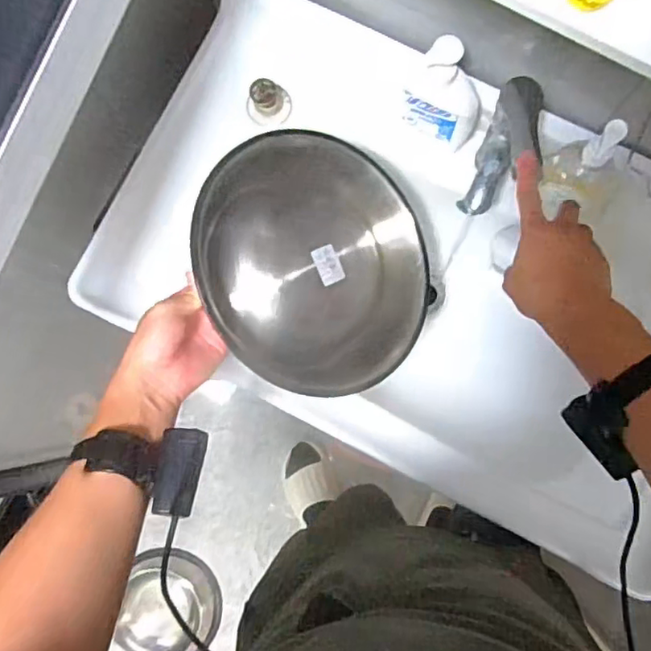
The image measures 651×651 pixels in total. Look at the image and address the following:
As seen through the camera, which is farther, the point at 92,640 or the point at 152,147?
the point at 152,147

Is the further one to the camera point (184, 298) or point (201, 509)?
point (201, 509)

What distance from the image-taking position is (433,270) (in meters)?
0.85

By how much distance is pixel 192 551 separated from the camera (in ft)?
4.68

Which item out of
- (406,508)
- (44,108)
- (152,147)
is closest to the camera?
(44,108)

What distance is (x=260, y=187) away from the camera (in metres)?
0.62

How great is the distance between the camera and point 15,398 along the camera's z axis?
35.62 inches

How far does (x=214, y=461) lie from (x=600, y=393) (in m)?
1.17

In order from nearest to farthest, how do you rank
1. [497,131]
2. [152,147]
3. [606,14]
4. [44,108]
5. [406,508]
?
[44,108]
[606,14]
[497,131]
[152,147]
[406,508]

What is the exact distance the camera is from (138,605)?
1.39 meters

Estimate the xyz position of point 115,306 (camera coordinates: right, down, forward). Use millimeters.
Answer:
(-266, -24, 769)

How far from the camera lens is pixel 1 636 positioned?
0.38 m

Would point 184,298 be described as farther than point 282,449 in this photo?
No

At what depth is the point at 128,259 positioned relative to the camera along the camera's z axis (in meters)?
0.78

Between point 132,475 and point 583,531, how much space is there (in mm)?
527

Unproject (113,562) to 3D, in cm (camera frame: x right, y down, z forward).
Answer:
(-15.5, 17.4, 44.2)

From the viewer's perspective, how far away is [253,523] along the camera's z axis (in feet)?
4.71

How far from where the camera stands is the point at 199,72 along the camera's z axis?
76.5cm

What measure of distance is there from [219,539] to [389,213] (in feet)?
3.44

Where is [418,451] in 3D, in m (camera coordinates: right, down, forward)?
(0.117, 0.157, 0.721)

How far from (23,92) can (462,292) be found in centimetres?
60.5

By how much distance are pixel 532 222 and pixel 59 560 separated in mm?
460

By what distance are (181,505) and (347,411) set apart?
31.1 cm
